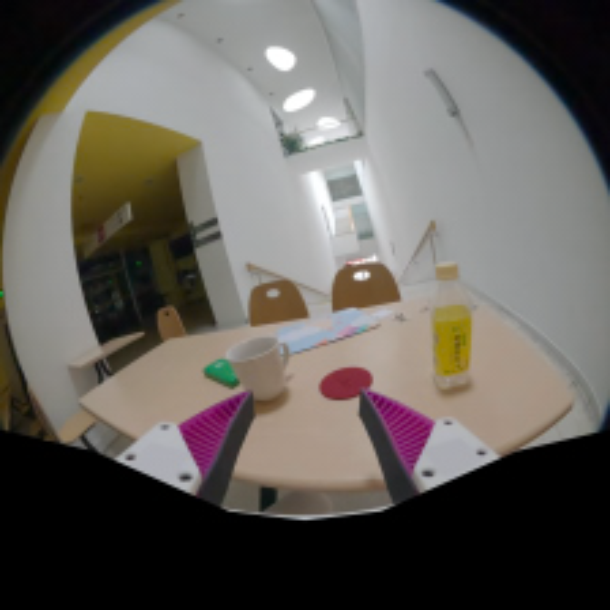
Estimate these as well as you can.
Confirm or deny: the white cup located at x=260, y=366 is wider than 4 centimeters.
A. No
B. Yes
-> B.
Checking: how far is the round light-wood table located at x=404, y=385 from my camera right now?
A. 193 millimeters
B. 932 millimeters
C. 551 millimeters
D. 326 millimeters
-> D.
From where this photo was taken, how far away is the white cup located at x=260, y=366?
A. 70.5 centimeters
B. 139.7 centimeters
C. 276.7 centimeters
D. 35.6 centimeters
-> D.
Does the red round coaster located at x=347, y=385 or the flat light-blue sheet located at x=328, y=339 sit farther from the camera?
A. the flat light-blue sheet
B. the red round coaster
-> A.
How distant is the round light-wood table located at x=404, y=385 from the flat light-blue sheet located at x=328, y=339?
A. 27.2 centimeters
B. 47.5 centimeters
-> A.
